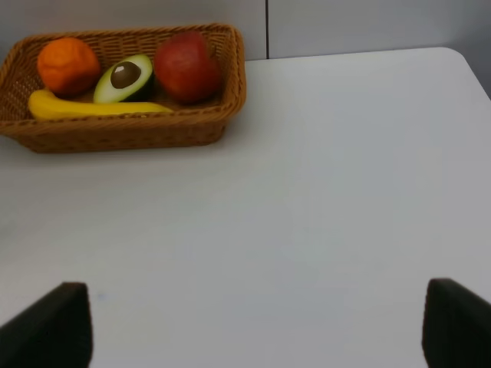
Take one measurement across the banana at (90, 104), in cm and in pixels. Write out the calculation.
True size ≈ 15.8 cm
Endpoints: (28, 104), (159, 104)
Size in pixels = 159 - 28 = 131 px
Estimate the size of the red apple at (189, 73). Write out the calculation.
True size ≈ 8.0 cm
Endpoints: (169, 38), (203, 98)
Size in pixels = √((203 - 169)² + (98 - 38)²) = 69 px
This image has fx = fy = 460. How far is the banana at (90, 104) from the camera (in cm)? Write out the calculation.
Distance = focal length × true size / size in pixels = 460 × 15.8 / 131 = 55.5 cm
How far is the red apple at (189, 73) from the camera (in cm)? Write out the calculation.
Distance = focal length × true size / size in pixels = 460 × 8.0 / 69 = 53.3 cm
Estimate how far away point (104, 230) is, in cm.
46.6
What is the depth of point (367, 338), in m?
0.38
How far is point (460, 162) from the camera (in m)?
0.51
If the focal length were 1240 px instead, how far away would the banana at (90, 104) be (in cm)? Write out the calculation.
Distance = focal length × true size / size in pixels = 1240 × 15.8 / 131 = 149.6 cm
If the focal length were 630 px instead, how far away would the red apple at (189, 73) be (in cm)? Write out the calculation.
Distance = focal length × true size / size in pixels = 630 × 8.0 / 69 = 73.0 cm
